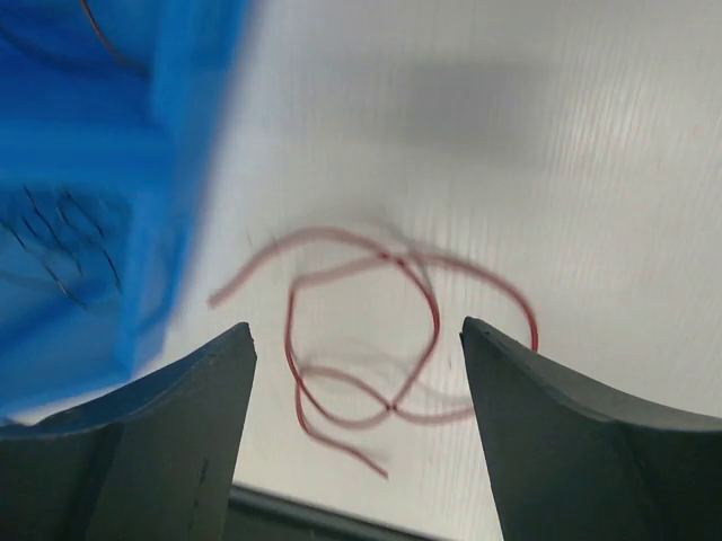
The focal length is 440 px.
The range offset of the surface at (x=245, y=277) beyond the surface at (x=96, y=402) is 19.7 cm.
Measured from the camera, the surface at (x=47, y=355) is 25.8 cm away.
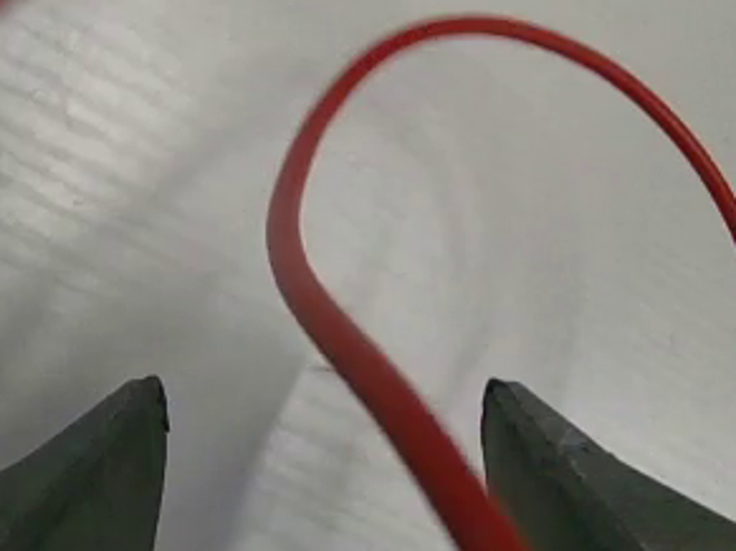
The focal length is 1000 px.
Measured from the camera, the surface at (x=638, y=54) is 21.4 cm away.
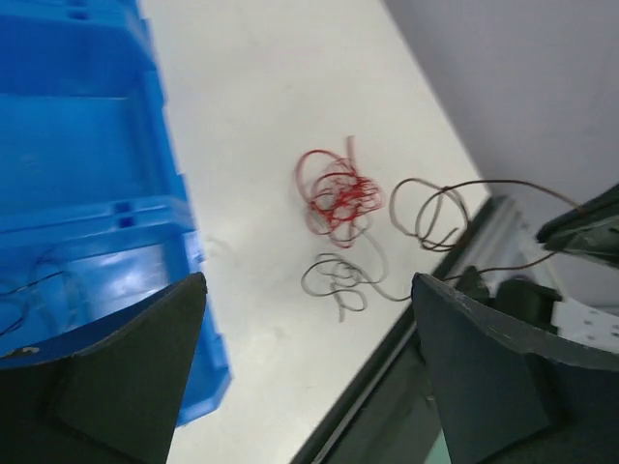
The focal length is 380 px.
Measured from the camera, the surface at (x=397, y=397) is 50.7 cm away.
